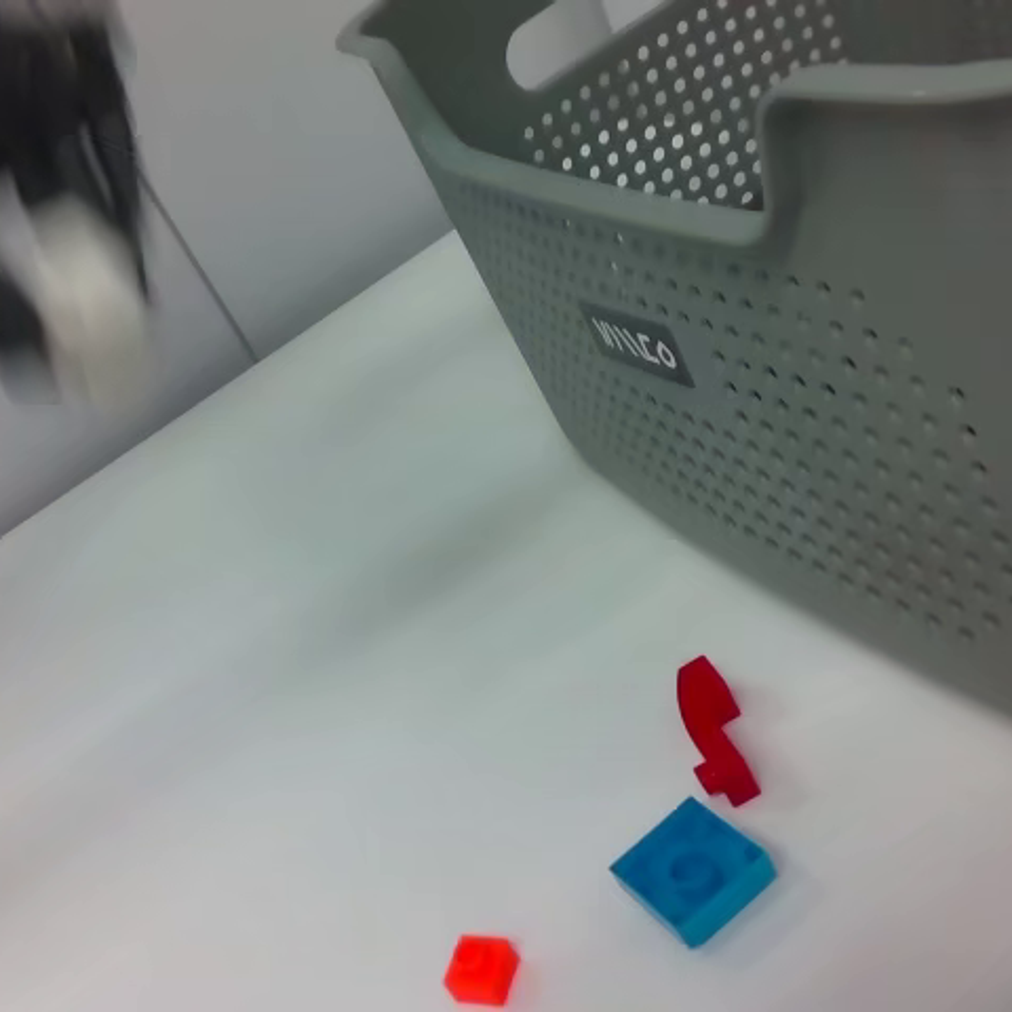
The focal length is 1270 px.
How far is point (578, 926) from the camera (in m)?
0.362
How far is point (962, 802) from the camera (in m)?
0.335
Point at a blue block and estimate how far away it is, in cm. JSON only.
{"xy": [694, 869], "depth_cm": 34.6}
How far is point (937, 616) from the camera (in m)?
0.337
